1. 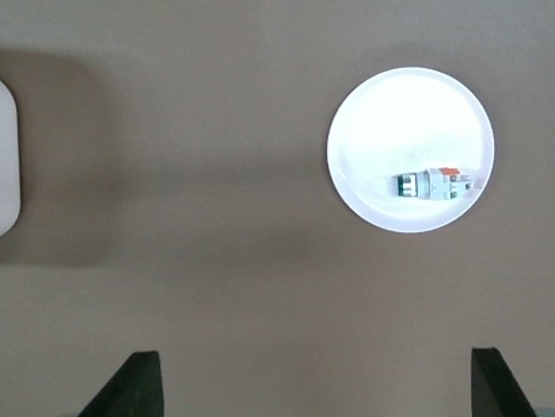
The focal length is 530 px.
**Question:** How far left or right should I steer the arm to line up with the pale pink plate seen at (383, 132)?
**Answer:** With respect to the gripper tips, the lateral displacement of the pale pink plate seen at (383, 132) is 5.0 centimetres right.

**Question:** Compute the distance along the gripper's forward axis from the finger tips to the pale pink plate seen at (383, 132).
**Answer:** The fingertips would come level with the pale pink plate seen at (383, 132) after a forward move of 43.6 centimetres.

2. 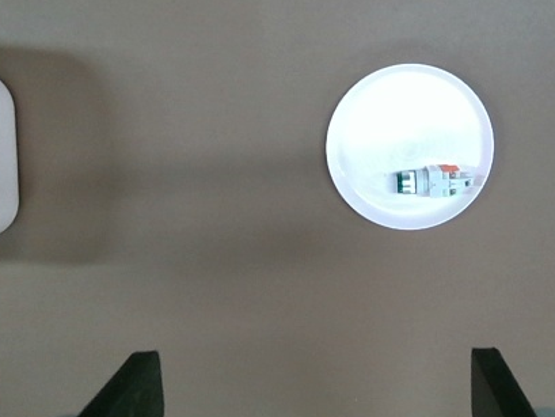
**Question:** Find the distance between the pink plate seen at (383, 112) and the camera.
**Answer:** The camera sees the pink plate seen at (383, 112) at a depth of 58.5 centimetres.

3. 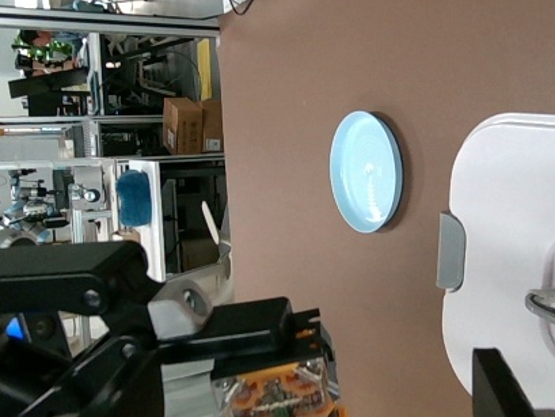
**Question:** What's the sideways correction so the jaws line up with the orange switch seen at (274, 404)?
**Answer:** The side-to-side move that centers the gripper on the orange switch seen at (274, 404) is 1.3 centimetres left.

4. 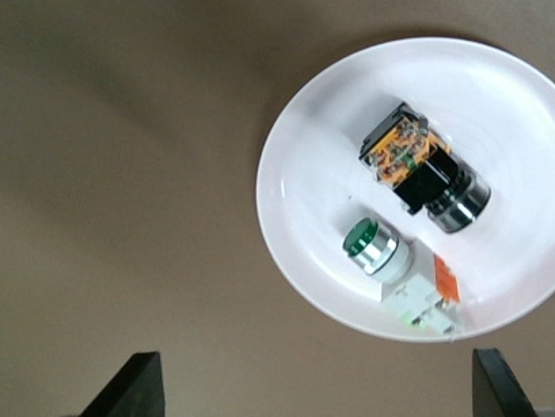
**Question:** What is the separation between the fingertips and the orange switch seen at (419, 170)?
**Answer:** Right now, the orange switch seen at (419, 170) is 11.9 centimetres from the gripper tips.

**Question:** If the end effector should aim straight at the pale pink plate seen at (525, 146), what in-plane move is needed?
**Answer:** In the plane normal to the approach direction, the tool must move to align with the pale pink plate seen at (525, 146) by 10.4 centimetres right and 5.8 centimetres up.

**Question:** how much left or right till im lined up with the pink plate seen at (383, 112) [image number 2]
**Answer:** Measured sideways from the fingers, the position of the pink plate seen at (383, 112) is 5.0 centimetres right.

